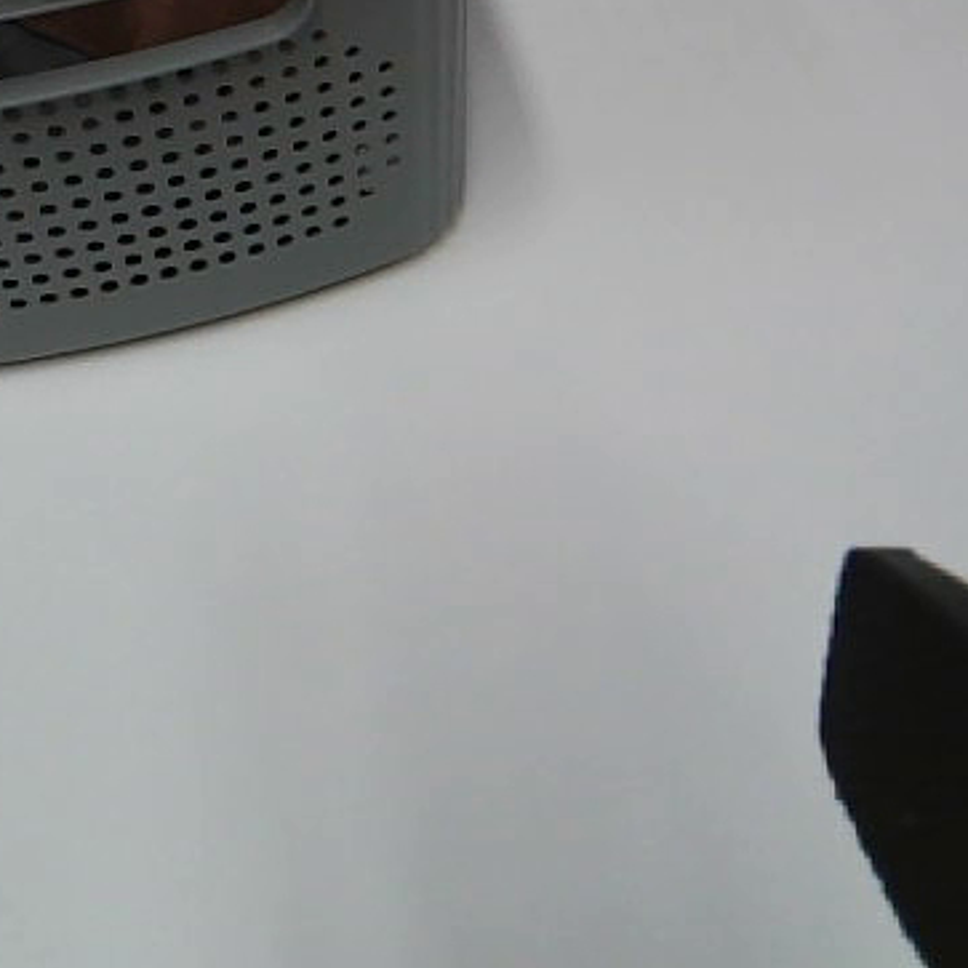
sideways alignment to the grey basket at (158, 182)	5 cm left.
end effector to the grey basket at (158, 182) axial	30 cm.
